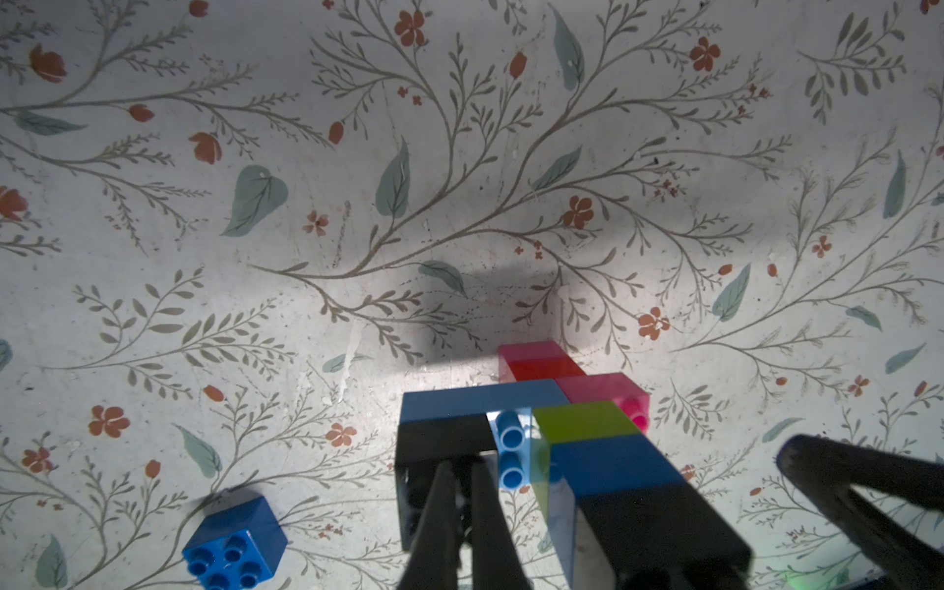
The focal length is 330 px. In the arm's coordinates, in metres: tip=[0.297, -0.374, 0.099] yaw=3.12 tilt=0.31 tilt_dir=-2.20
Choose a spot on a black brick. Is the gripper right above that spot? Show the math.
Black brick: pixel (440, 444)
Where the gripper would land: (444, 363)
Gap right in the picture: about -0.008 m
Gap up in the picture: about 0.008 m (measured in the arm's xy plane; from this camera angle, the point appears below the landing spot)
Picture right, in the arm's axes = (cos(yaw), sin(yaw)) = (cos(3.12), sin(3.12)) = (-1.000, 0.022)
Picture up, in the arm's axes = (-sin(yaw), cos(yaw)) = (-0.022, -1.000)
Move = gap right * picture right + gap up * picture up = -0.008 * (-1.000, 0.022) + 0.008 * (-0.022, -1.000) = (0.008, -0.008) m
Goal = tip + move = (0.297, -0.374) + (0.008, -0.008) = (0.305, -0.382) m
Distance to move = sqrt(0.008^2 + (-0.008)^2) = 0.011 m
Lined up (within 0.02 m)? 0.011 < 0.02, so yes
